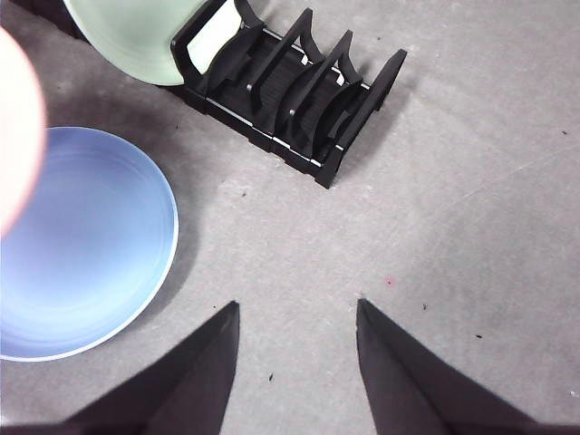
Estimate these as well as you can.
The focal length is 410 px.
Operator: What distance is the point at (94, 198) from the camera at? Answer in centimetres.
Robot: 37.5 centimetres
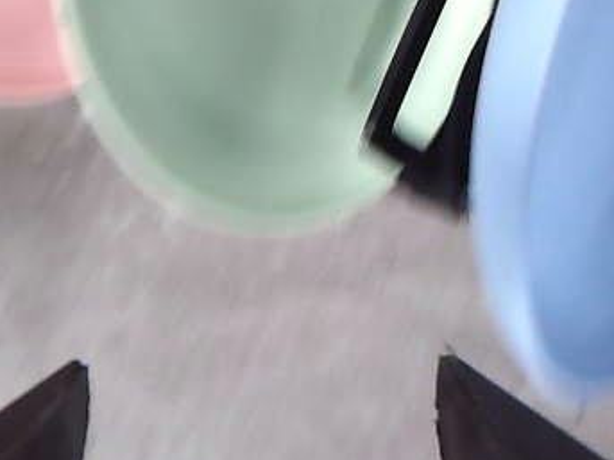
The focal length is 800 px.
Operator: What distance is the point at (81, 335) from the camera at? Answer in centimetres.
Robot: 42.4 centimetres
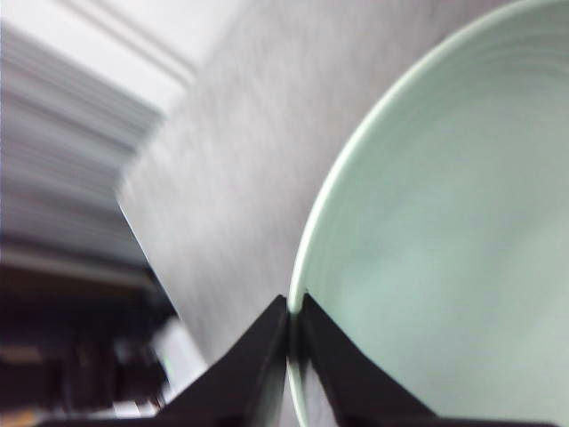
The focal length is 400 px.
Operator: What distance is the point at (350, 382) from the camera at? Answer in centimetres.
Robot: 7.5 centimetres
